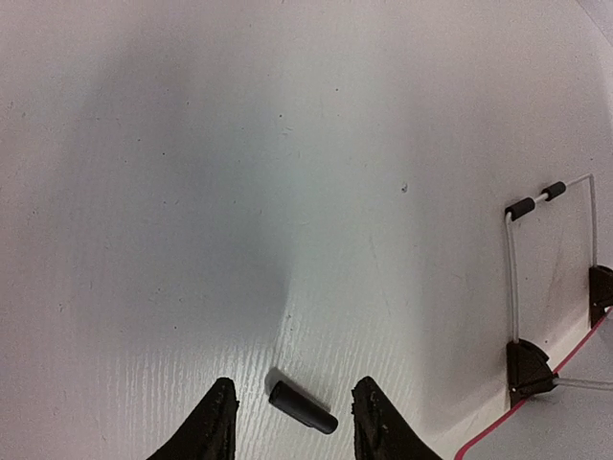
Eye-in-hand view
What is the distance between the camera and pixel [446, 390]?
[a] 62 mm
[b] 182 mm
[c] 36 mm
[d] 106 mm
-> [b]
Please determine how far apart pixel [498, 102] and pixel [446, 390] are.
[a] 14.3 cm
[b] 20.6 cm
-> [b]
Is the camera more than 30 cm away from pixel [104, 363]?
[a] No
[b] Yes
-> [a]
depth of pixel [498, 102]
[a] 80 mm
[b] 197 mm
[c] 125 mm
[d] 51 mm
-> [b]
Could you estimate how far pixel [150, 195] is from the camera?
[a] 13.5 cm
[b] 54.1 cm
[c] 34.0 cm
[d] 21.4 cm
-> [a]
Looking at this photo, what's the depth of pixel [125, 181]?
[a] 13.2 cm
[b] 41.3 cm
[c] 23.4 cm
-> [a]
